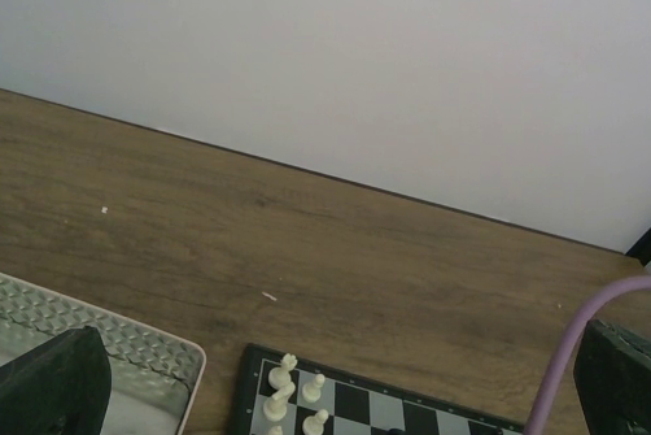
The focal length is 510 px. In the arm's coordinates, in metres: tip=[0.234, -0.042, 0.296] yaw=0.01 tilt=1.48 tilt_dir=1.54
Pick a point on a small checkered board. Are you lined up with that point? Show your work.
Small checkered board: pixel (365, 407)
Where the gripper would land if it went straight down: below the picture
Gap right in the picture ≈ 0.135 m
Gap up in the picture ≈ 0.193 m
Picture right, in the arm's axes = (cos(yaw), sin(yaw)) = (cos(0.01), sin(0.01)) = (1.000, 0.010)
Picture up, in the arm's axes = (-sin(yaw), cos(yaw)) = (-0.010, 1.000)
Move = gap right × picture right + gap up × picture up = 0.135 × (1.000, 0.010) + 0.193 × (-0.010, 1.000) = (0.133, 0.194) m
Target = tip + move = (0.234, -0.042) + (0.133, 0.194) = (0.367, 0.152) m
Distance to move = √(0.133² + 0.194²) = 0.235 m
Lined up (within 0.02 m)? 0.235 ≥ 0.02, so no
